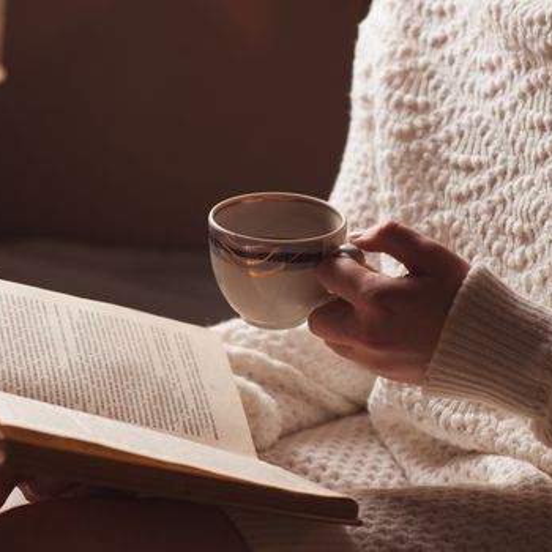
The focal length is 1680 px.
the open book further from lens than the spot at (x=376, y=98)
nope
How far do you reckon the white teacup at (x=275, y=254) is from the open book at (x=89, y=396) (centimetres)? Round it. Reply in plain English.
The distance from the white teacup at (x=275, y=254) to the open book at (x=89, y=396) is 13 centimetres.
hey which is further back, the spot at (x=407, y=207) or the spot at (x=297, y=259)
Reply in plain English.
Between the spot at (x=407, y=207) and the spot at (x=297, y=259), the object deeper in the scene is the spot at (x=407, y=207).
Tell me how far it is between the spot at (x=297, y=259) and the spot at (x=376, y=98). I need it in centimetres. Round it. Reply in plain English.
A string stretched from the spot at (x=297, y=259) to the spot at (x=376, y=98) would measure 21 centimetres.
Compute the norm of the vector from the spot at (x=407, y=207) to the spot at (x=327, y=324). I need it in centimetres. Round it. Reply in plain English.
The distance of the spot at (x=407, y=207) from the spot at (x=327, y=324) is about 15 centimetres.
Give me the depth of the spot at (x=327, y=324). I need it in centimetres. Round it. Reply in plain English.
Along the camera's viewing axis, the spot at (x=327, y=324) is 90 centimetres out.
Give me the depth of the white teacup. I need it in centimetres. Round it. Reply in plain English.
As far as I can tell, the white teacup is 86 centimetres from the camera.
